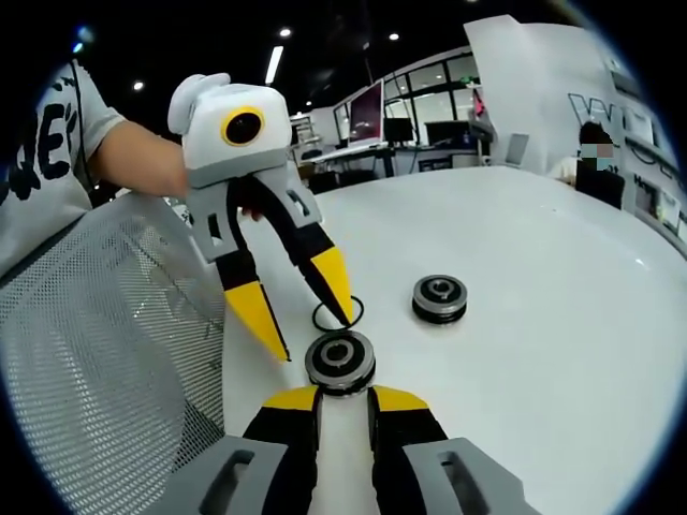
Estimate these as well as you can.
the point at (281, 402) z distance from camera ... 87 mm
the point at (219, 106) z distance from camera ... 85 mm
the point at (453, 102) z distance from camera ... 2164 mm
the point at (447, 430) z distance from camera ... 91 mm
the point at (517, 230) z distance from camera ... 258 mm
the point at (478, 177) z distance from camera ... 570 mm
